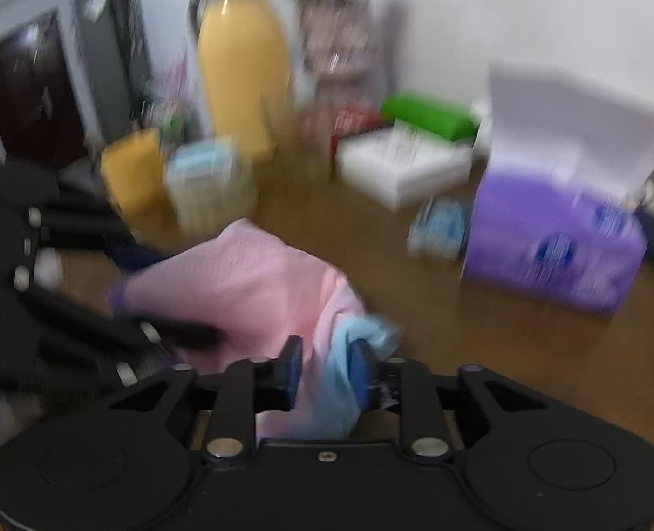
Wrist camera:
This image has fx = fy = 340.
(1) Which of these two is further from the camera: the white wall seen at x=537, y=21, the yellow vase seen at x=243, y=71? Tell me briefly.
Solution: The yellow vase, I'd say.
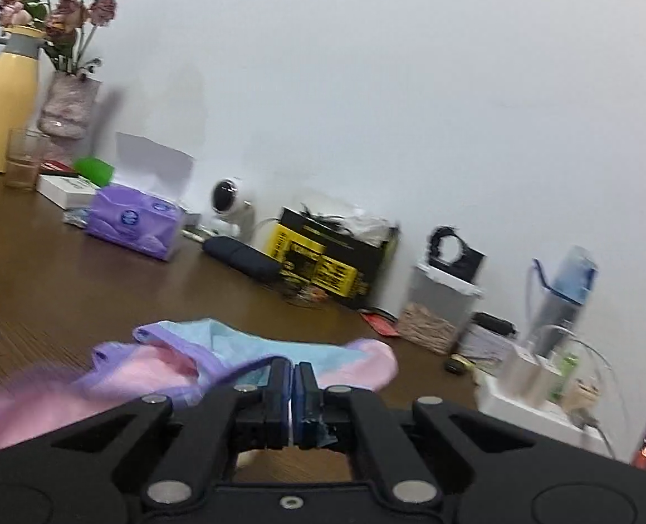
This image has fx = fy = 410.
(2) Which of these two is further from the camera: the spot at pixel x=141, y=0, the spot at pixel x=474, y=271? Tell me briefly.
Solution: The spot at pixel x=141, y=0, I'd say.
